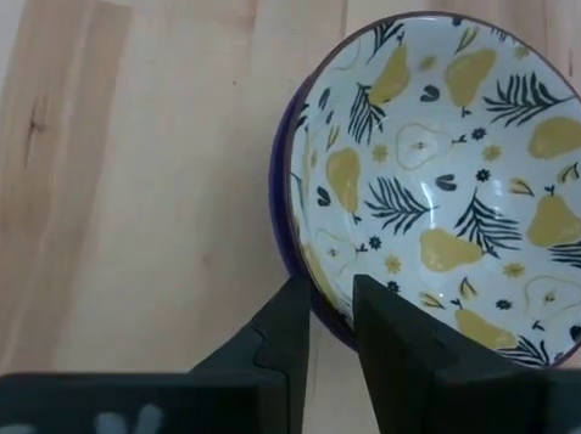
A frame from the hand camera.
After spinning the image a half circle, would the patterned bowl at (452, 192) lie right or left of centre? left
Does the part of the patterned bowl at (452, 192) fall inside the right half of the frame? yes
